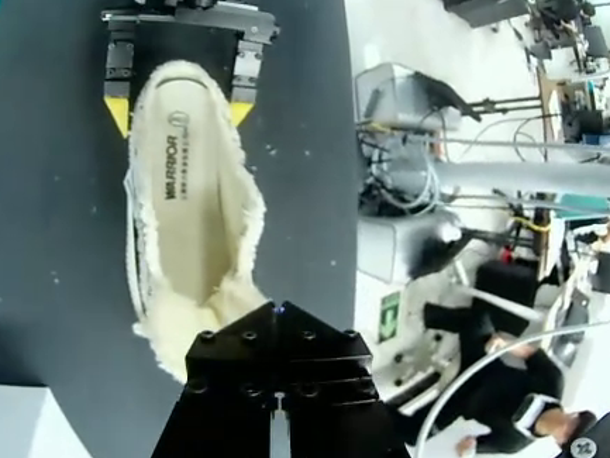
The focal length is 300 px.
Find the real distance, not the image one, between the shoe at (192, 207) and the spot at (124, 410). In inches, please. roughly 10 inches
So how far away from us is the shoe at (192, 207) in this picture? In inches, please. roughly 8 inches
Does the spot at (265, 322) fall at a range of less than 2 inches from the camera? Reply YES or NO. NO
